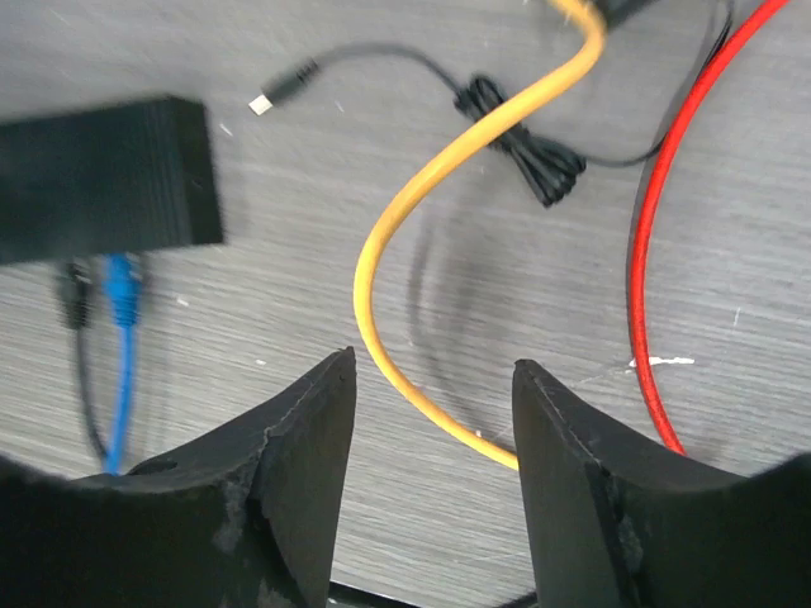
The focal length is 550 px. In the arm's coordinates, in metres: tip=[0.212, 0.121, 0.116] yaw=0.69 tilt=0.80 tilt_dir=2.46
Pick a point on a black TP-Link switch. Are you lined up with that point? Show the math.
Black TP-Link switch: pixel (79, 184)
Spot straight below the gripper: (475, 321)
Error right in the image: about -0.173 m
Error up in the image: about 0.059 m
Image right, in the arm's axes = (cos(yaw), sin(yaw)) = (cos(0.69), sin(0.69)) = (0.771, 0.637)
Image up, in the arm's axes = (-sin(yaw), cos(yaw)) = (-0.637, 0.771)
Move = error right * image right + error up * image up = -0.173 * (0.771, 0.637) + 0.059 * (-0.637, 0.771) = (-0.171, -0.065) m
New position = tip + move = (0.212, 0.121) + (-0.171, -0.065) = (0.041, 0.056) m
Distance to move = sqrt((-0.171)^2 + (-0.065)^2) = 0.183 m
Lined up (within 0.02 m)? 0.183 >= 0.02, so no
